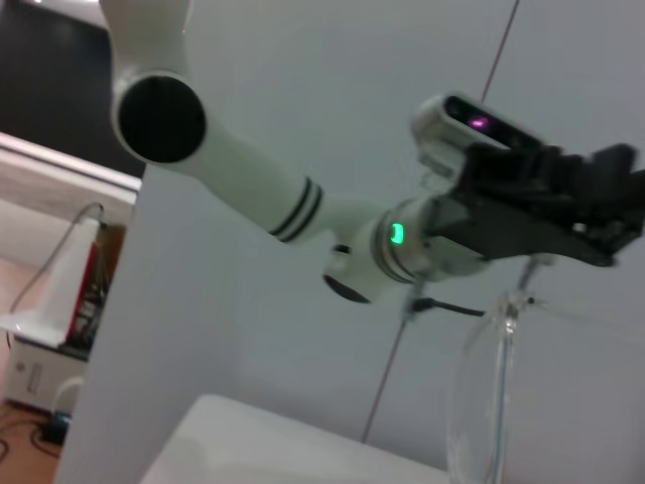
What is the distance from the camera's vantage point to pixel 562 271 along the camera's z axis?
0.77m

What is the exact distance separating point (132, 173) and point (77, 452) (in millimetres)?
3185

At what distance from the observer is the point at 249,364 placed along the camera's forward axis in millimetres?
795

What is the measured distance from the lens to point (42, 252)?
332.8 cm

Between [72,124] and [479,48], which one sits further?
[72,124]

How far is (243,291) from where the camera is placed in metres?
0.79

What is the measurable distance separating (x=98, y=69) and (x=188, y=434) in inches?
141.53

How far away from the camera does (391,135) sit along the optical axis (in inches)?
29.94

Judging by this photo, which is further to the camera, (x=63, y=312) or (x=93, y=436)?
(x=63, y=312)

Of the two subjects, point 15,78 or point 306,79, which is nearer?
point 306,79

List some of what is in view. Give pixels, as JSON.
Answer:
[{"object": "glasses", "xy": [483, 403]}]

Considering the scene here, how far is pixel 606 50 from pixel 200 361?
0.63 meters

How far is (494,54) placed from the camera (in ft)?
2.45

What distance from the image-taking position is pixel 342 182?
0.77m

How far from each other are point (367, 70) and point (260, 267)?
282 mm

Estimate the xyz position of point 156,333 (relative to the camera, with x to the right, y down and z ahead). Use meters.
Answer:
(-0.225, 0.117, 0.799)

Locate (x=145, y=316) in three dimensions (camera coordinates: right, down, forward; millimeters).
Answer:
(-239, 94, 799)

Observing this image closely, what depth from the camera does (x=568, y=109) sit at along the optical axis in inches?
29.42
